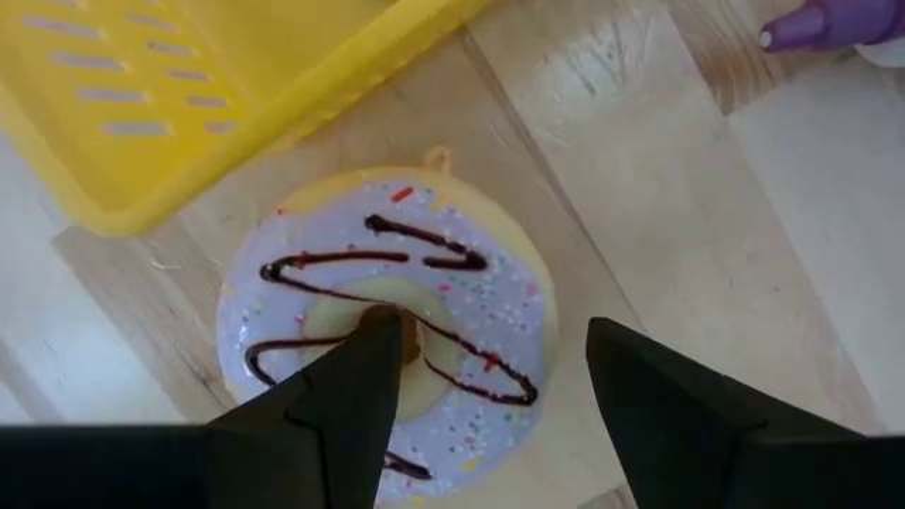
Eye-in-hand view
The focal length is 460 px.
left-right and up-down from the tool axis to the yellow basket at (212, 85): left by 7.3 cm and up by 5.6 cm
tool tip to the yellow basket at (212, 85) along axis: 3.0 cm
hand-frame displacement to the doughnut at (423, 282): left by 1.7 cm, up by 1.6 cm and back by 0.6 cm
